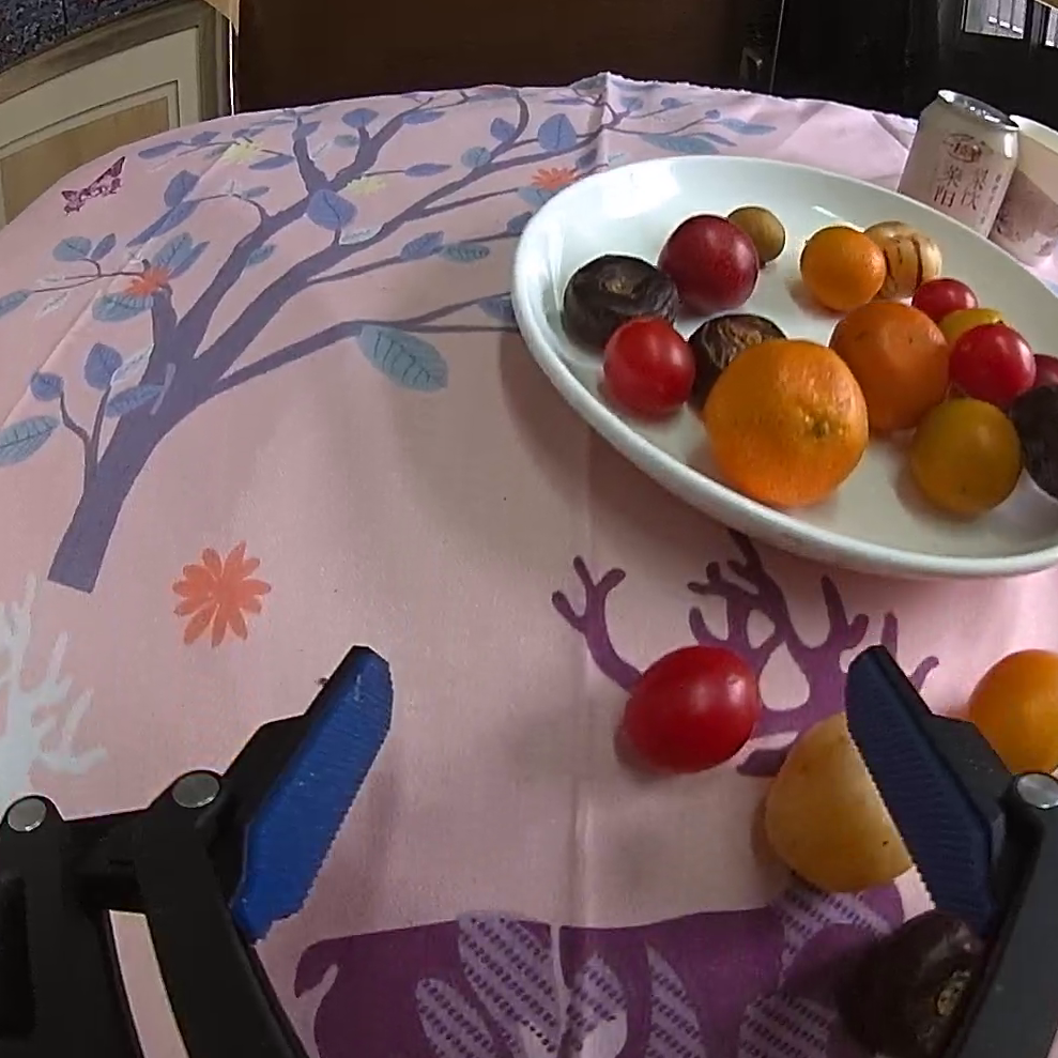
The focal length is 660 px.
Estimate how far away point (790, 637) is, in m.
0.174
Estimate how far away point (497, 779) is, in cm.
14.2
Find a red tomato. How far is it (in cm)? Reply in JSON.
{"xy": [689, 706], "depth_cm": 13.4}
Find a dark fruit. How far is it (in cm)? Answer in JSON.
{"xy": [915, 986], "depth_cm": 9.9}
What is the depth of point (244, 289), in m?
0.253
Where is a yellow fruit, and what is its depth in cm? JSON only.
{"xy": [828, 806], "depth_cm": 11.8}
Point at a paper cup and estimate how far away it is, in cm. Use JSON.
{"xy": [1048, 185], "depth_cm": 30.5}
